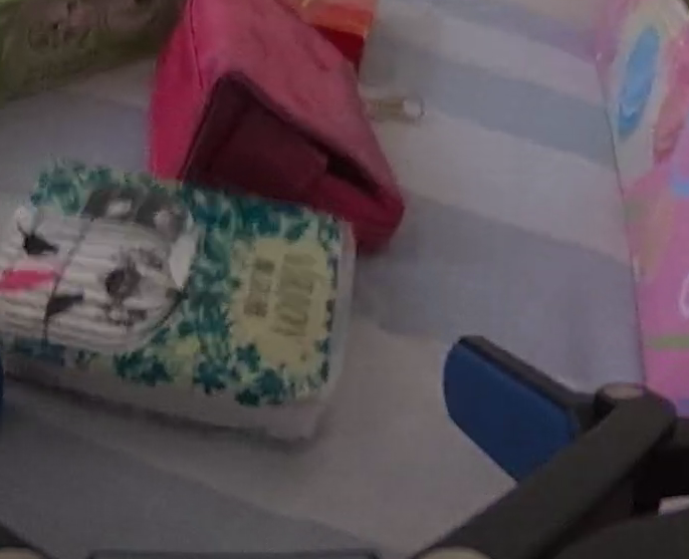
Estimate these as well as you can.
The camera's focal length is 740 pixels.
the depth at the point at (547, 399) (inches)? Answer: around 4.2 in
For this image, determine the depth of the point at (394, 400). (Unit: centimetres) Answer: around 22.4 cm
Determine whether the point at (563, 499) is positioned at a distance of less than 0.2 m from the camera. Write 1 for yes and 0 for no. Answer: 1
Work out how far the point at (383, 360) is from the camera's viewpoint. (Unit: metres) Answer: around 0.235 m
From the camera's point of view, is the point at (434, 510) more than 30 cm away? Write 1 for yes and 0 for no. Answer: 0
